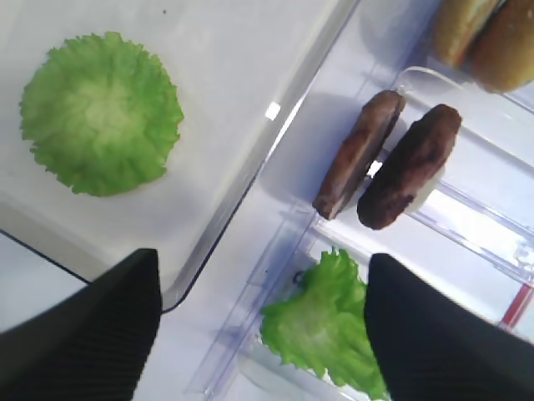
Does the cream-lined rectangular metal tray at (251, 159) lie closer than 130 mm to the tips of the claw?
No
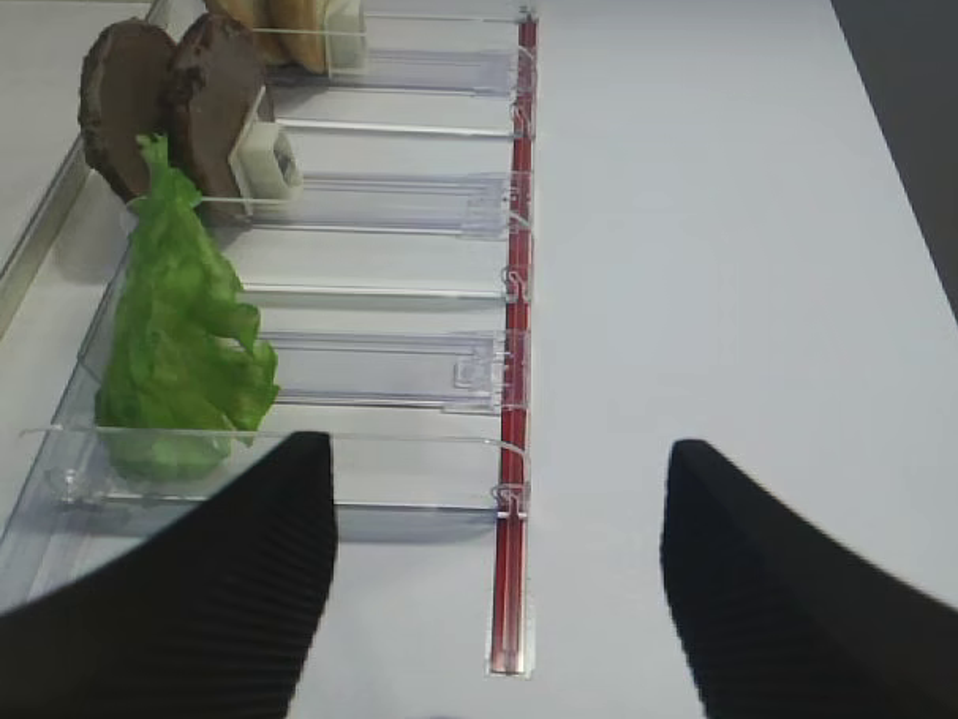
Does the lettuce at (174, 348) lie closer than 100 mm to the tips of the claw?
No
